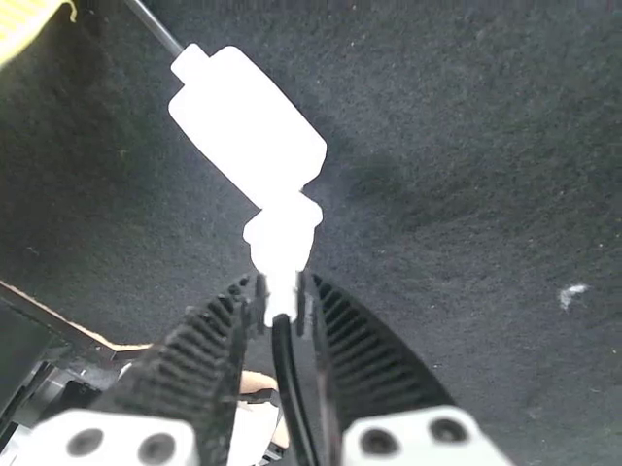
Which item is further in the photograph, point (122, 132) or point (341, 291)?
point (122, 132)

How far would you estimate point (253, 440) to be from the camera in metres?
0.272

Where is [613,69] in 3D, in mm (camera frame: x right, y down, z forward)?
(93, -48, 133)

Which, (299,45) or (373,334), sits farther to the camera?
(299,45)

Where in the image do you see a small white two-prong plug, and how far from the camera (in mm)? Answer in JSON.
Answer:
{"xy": [283, 238], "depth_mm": 133}

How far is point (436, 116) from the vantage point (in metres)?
0.149

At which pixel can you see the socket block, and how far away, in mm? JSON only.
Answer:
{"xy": [248, 121], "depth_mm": 141}

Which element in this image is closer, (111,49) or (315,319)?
(315,319)

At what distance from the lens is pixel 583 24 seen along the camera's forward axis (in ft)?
0.418

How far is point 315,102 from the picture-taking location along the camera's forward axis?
15.2 cm

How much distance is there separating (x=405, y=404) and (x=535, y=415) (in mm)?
206

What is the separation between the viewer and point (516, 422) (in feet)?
0.820

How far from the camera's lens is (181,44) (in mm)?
146

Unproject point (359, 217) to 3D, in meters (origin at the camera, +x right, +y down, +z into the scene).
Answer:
(0.022, -0.004, 0.178)

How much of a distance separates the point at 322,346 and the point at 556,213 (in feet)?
0.381

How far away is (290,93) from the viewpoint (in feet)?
0.495

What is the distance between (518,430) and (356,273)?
15.0 centimetres

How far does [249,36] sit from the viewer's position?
14.1 centimetres

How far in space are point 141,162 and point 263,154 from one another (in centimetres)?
6.0
